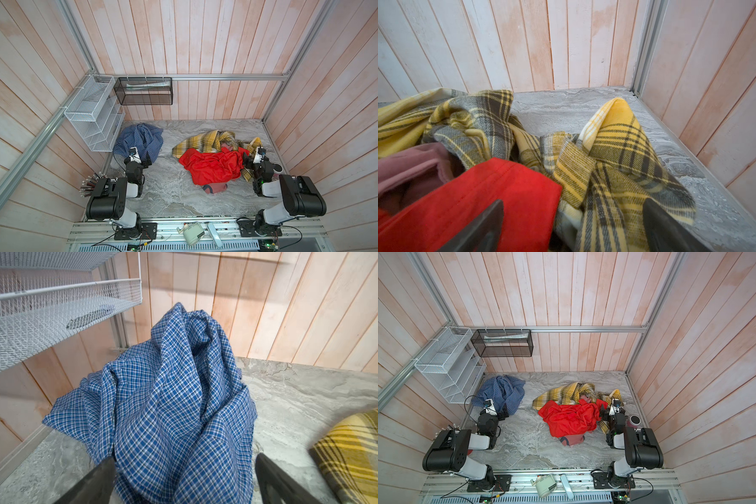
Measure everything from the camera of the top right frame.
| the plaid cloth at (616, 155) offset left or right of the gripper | right 45 mm |
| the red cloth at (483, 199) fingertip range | 56 mm |
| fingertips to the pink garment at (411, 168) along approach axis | 27 mm |
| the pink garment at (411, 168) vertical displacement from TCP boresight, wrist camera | up 7 mm |
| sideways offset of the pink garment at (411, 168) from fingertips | left 129 mm |
